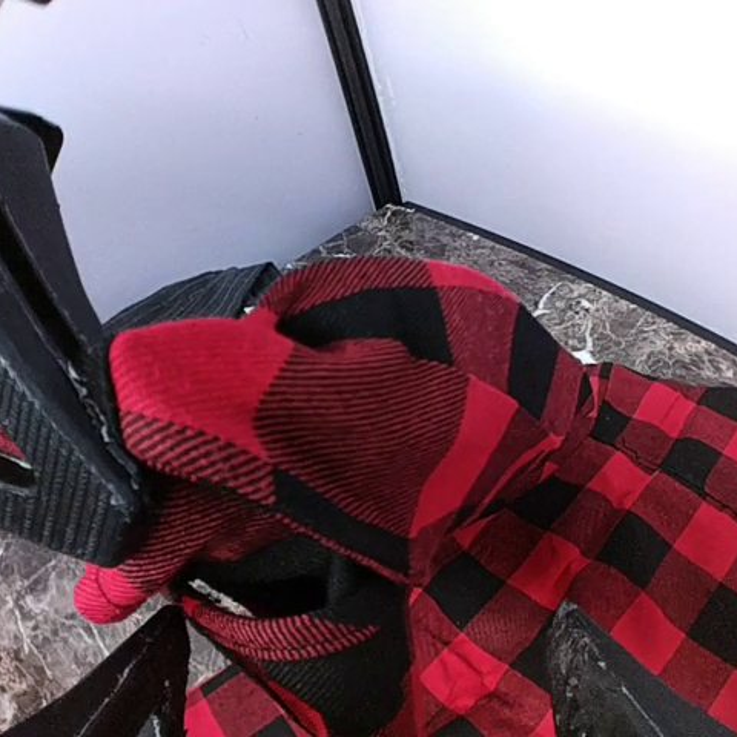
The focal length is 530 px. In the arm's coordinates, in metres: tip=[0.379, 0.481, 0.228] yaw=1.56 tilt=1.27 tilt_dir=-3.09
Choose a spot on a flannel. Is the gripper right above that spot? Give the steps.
Flannel: at (389, 429)
Spot straight below the gripper: (368, 636)
Error right in the image ≈ 0.012 m
Error up in the image ≈ 0.018 m
Image right, in the arm's axes = (cos(yaw), sin(yaw)) = (cos(1.56), sin(1.56)) = (0.011, 1.000)
Image up, in the arm's axes = (-sin(yaw), cos(yaw)) = (-1.000, 0.011)
Move = error right × image right + error up × image up = 0.012 × (0.011, 1.000) + 0.018 × (-1.000, 0.011) = (-0.018, 0.012) m
New position = tip + move = (0.379, 0.481) + (-0.018, 0.012) = (0.361, 0.493) m
Length of the move = √((-0.018)² + 0.012²) = 0.022 m
Lined up (within 0.02 m)? 0.022 ≥ 0.02, so no
